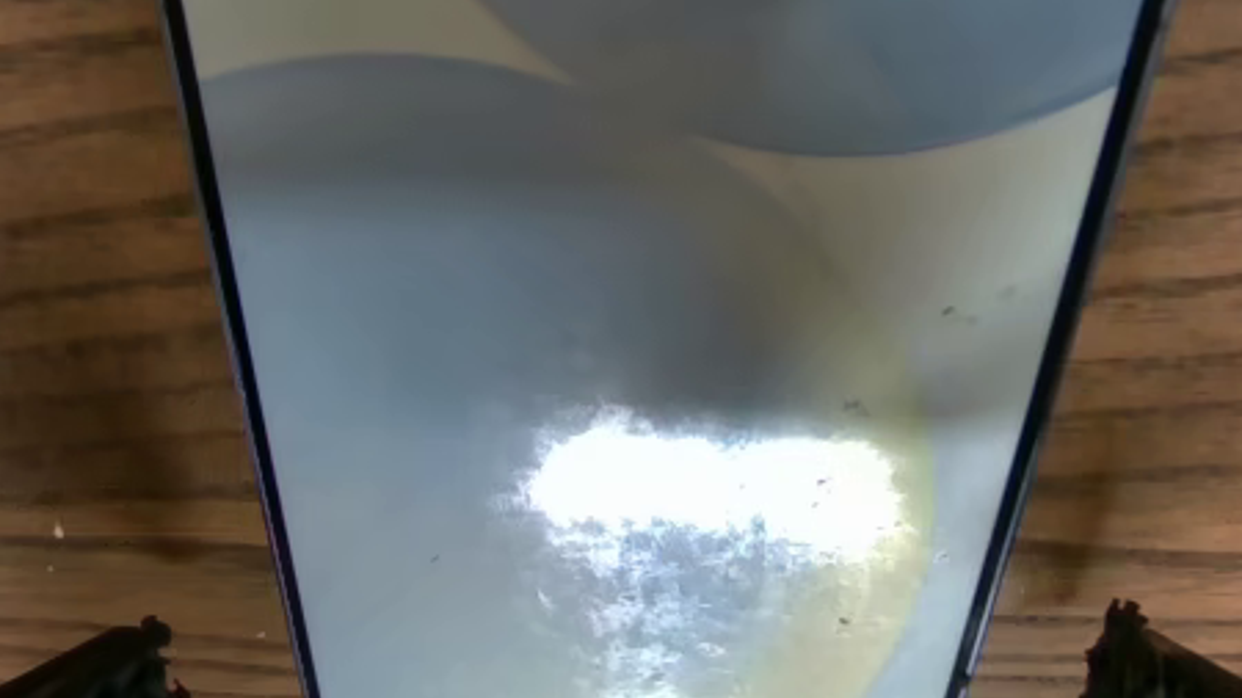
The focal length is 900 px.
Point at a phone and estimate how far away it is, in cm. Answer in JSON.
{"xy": [661, 131], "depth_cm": 7.1}
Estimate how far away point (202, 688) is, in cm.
11.6
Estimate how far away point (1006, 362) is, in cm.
8.0
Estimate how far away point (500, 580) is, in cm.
9.5
